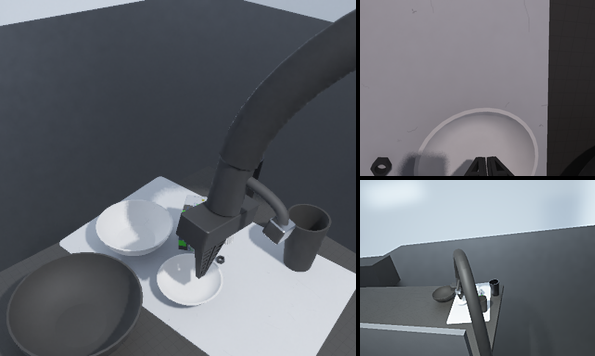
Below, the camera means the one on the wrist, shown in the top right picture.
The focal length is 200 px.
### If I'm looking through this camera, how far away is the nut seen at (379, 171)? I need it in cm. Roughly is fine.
17 cm

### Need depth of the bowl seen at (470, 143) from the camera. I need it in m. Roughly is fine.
0.18 m

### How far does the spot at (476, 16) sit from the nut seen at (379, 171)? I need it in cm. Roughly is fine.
15 cm

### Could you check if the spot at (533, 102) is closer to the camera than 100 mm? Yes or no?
no

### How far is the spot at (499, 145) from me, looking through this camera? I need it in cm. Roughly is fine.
18 cm

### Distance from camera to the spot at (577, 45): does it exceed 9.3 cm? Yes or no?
yes

